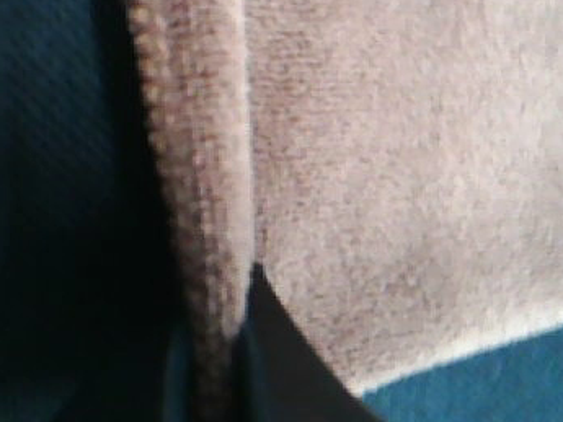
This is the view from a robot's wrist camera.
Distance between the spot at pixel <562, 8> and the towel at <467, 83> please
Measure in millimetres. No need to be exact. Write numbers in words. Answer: thirty millimetres
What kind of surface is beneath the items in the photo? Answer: They are on a dark blue-teal surface.
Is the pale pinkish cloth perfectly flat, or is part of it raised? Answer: Part of it is raised
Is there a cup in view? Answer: No, there is no cup in view.
